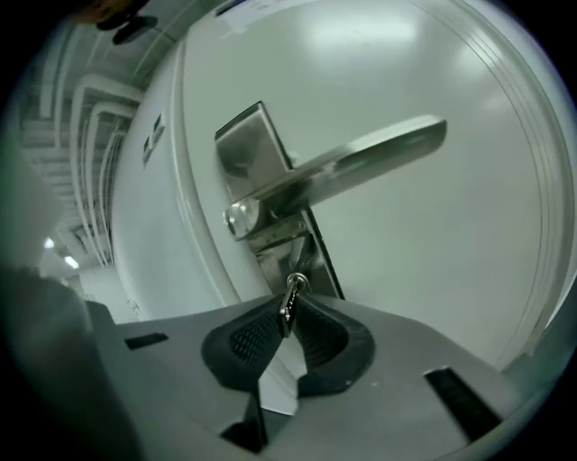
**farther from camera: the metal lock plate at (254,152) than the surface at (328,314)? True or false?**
true

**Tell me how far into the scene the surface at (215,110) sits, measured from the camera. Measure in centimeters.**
about 15.2 centimeters

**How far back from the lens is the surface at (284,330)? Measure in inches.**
about 3.8 inches

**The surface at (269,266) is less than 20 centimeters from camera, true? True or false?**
true

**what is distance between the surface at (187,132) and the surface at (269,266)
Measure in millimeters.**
about 258 millimeters

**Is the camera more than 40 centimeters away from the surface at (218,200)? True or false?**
false

